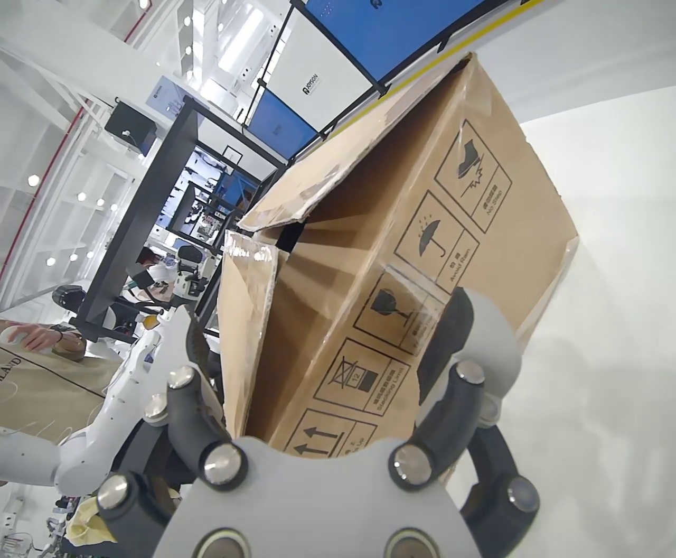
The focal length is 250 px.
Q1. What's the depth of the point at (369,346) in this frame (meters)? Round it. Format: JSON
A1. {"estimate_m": 0.13}

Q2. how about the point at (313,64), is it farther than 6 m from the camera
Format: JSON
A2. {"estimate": false}

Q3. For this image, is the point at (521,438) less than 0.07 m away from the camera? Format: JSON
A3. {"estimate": false}

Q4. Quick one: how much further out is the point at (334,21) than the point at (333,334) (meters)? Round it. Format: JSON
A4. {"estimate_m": 1.91}

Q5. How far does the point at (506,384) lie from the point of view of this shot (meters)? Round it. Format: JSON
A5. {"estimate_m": 0.08}

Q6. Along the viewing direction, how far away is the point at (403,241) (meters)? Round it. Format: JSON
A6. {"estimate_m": 0.12}

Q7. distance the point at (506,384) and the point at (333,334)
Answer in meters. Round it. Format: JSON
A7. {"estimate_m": 0.07}

